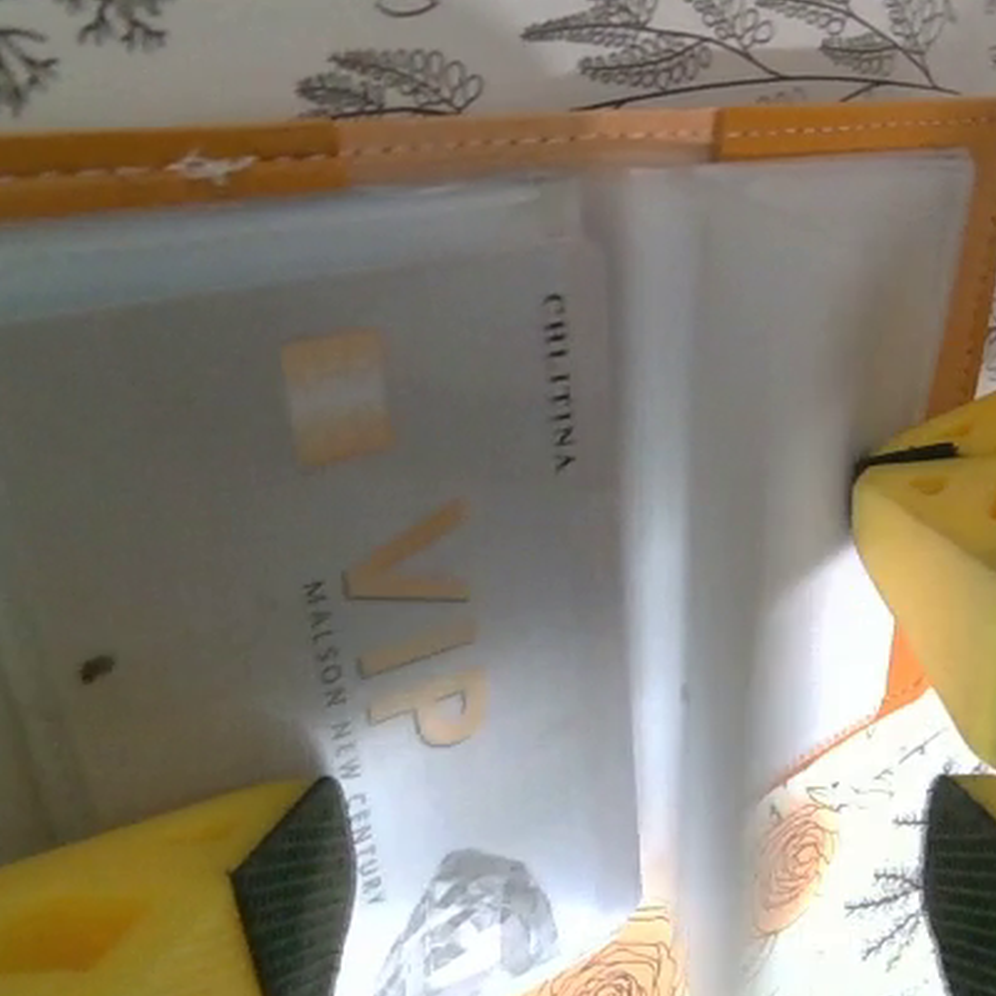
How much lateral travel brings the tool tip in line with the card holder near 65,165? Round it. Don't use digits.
Left: five centimetres.
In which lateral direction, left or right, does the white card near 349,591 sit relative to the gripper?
Left.
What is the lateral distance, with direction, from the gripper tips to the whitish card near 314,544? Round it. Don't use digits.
Left: three centimetres.
